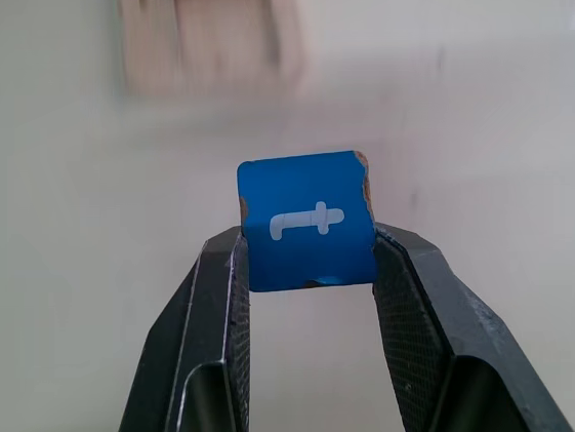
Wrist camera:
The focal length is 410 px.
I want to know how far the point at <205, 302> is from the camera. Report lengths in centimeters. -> 6.8
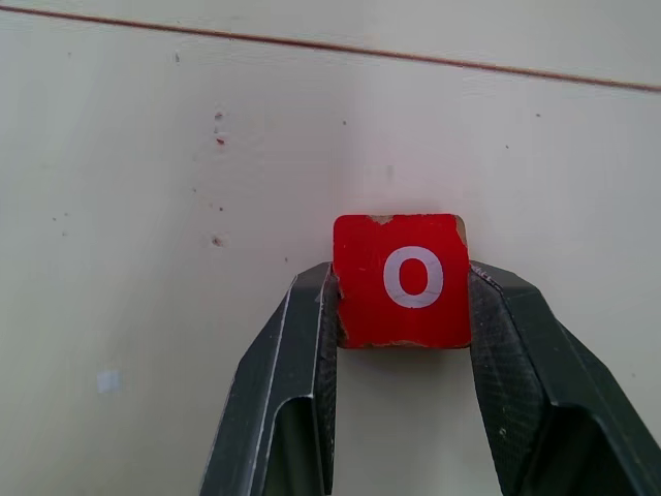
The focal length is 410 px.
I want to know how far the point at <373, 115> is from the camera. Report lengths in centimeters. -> 12.0
